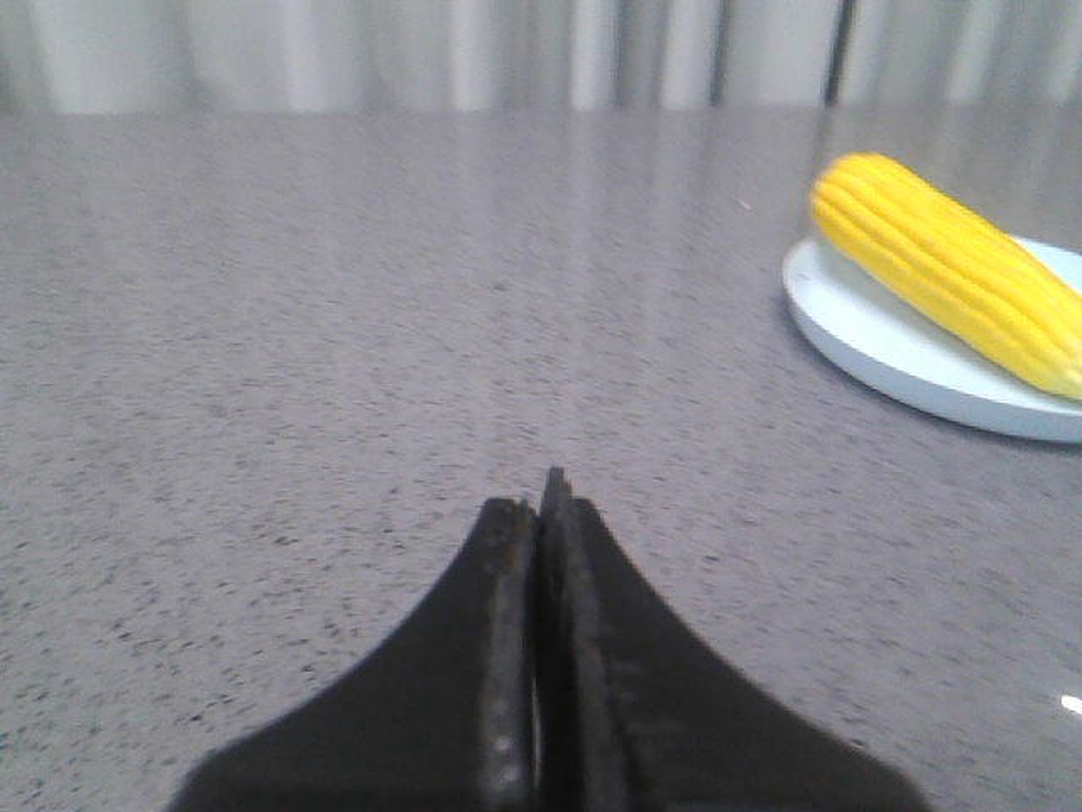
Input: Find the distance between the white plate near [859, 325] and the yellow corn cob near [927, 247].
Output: Roughly 45 millimetres.
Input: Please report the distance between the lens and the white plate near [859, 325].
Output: Roughly 396 millimetres.
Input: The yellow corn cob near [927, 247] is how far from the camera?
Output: Roughly 375 millimetres.
